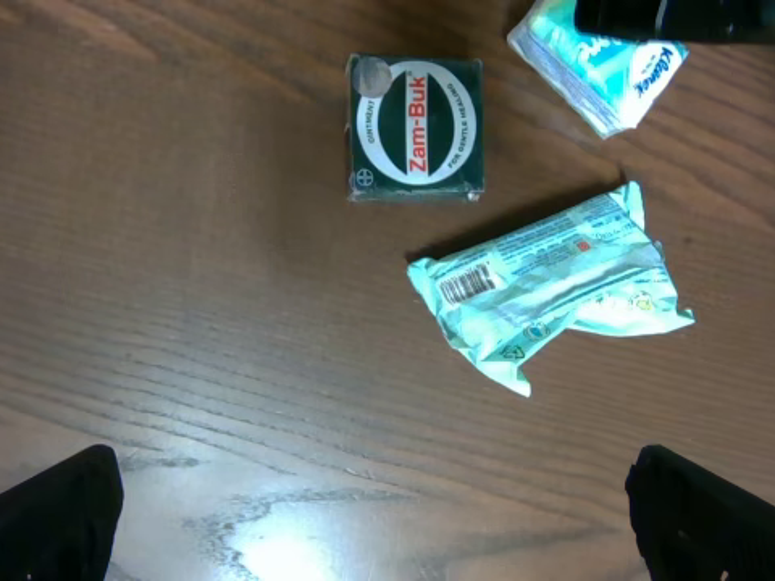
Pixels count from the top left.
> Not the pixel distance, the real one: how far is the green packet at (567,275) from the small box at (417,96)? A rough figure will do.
Approx. 4 inches
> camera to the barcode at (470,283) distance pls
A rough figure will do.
Approx. 10 inches
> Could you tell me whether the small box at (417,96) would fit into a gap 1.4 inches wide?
No
